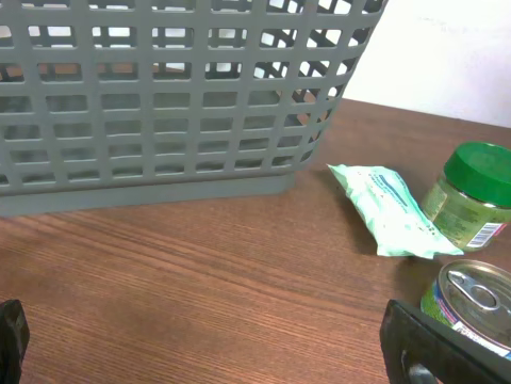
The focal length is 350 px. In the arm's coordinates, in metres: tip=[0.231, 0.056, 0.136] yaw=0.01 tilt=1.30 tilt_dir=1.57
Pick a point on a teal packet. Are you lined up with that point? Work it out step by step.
Teal packet: pixel (408, 236)
Where the gripper would land if it went straight down: below the picture
Error right in the picture ≈ 0.185 m
Error up in the picture ≈ 0.157 m
Picture right, in the arm's axes = (cos(yaw), sin(yaw)) = (cos(0.01), sin(0.01)) = (1.000, 0.010)
Picture up, in the arm's axes = (-sin(yaw), cos(yaw)) = (-0.010, 1.000)
Move = error right × picture right + error up × picture up = 0.185 × (1.000, 0.010) + 0.157 × (-0.010, 1.000) = (0.183, 0.159) m
New position = tip + move = (0.231, 0.056) + (0.183, 0.159) = (0.414, 0.215) m
Length of the move = √(0.183² + 0.159²) = 0.242 m
Lined up (within 0.02 m)? 0.242 ≥ 0.02, so no
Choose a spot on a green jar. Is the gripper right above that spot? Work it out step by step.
Green jar: pixel (491, 179)
Where the gripper would land if it went straight down: below the picture
Error right in the picture ≈ 0.236 m
Error up in the picture ≈ 0.172 m
Picture right, in the arm's axes = (cos(yaw), sin(yaw)) = (cos(0.01), sin(0.01)) = (1.000, 0.010)
Picture up, in the arm's axes = (-sin(yaw), cos(yaw)) = (-0.010, 1.000)
Move = error right × picture right + error up × picture up = 0.236 × (1.000, 0.010) + 0.172 × (-0.010, 1.000) = (0.234, 0.174) m
New position = tip + move = (0.231, 0.056) + (0.234, 0.174) = (0.465, 0.230) m
Length of the move = √(0.234² + 0.174²) = 0.292 m
Lined up (within 0.02 m)? 0.292 ≥ 0.02, so no
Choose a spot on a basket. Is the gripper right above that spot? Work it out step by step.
Basket: pixel (94, 102)
Where the gripper would land if it went straight down: below the picture
Error right in the picture ≈ -0.080 m
Error up in the picture ≈ 0.178 m
Picture right, in the arm's axes = (cos(yaw), sin(yaw)) = (cos(0.01), sin(0.01)) = (1.000, 0.010)
Picture up, in the arm's axes = (-sin(yaw), cos(yaw)) = (-0.010, 1.000)
Move = error right × picture right + error up × picture up = -0.080 × (1.000, 0.010) + 0.178 × (-0.010, 1.000) = (-0.082, 0.177) m
New position = tip + move = (0.231, 0.056) + (-0.082, 0.177) = (0.149, 0.233) m
Length of the move = √((-0.082)² + 0.177²) = 0.195 m
Lined up (within 0.02 m)? 0.195 ≥ 0.02, so no
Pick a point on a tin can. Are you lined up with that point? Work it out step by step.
Tin can: pixel (479, 299)
Where the gripper would land if it went straight down: below the picture
Error right in the picture ≈ 0.207 m
Error up in the picture ≈ 0.093 m
Picture right, in the arm's axes = (cos(yaw), sin(yaw)) = (cos(0.01), sin(0.01)) = (1.000, 0.010)
Picture up, in the arm's axes = (-sin(yaw), cos(yaw)) = (-0.010, 1.000)
Move = error right × picture right + error up × picture up = 0.207 × (1.000, 0.010) + 0.093 × (-0.010, 1.000) = (0.206, 0.095) m
New position = tip + move = (0.231, 0.056) + (0.206, 0.095) = (0.437, 0.151) m
Length of the move = √(0.206² + 0.095²) = 0.227 m
Lined up (within 0.02 m)? 0.227 ≥ 0.02, so no
